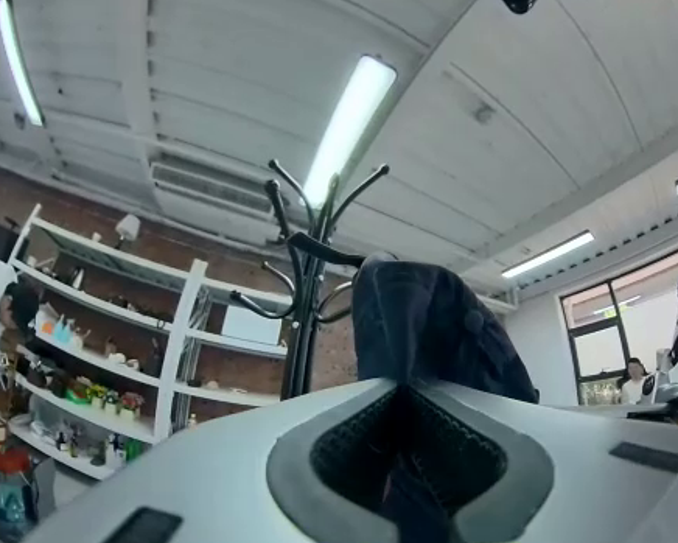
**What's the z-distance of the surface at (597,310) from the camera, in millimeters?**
Around 2325 mm.

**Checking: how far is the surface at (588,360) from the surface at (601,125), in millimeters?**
Close to 3598 mm.

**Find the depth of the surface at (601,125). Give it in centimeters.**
Its depth is about 86.3 cm.

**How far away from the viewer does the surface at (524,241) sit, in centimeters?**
Approximately 208.0 cm.

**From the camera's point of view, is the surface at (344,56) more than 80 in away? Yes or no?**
no

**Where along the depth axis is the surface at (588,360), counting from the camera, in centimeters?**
It's about 230.3 cm away.

